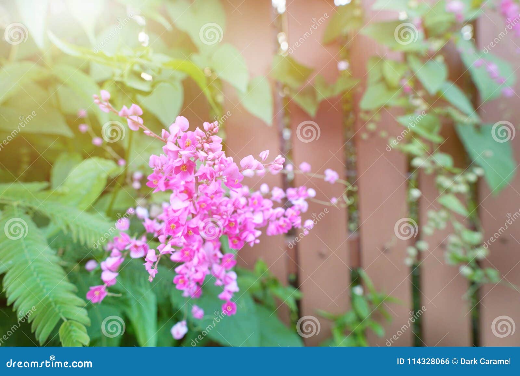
**Question:** Quick one: the green leaf at pixel 139,304 nearer the lens than the pink flower at pixel 201,211?
A: No B: Yes
**Answer:** A: No

**Question:** Camera distance of the vertical fence plank at pixel 434,259?
A: 0.826 m B: 0.554 m C: 1.233 m
**Answer:** B: 0.554 m

**Question:** Nearer to camera: point 293,126, or point 178,158?
A: point 293,126 B: point 178,158
**Answer:** B: point 178,158

**Question:** Can you estimate how far the green leaf at pixel 139,304 is from the pink flower at pixel 201,211?
A: 0.650 m B: 0.303 m C: 0.142 m D: 1.390 m
**Answer:** C: 0.142 m

**Question:** distance from camera to point 318,290?
A: 0.330 m B: 0.203 m C: 0.125 m D: 0.538 m
**Answer:** D: 0.538 m

**Question:** How far off is point 385,264 from whoever took this picture?
A: 0.551 m B: 3.374 m C: 1.844 m D: 1.008 m
**Answer:** A: 0.551 m

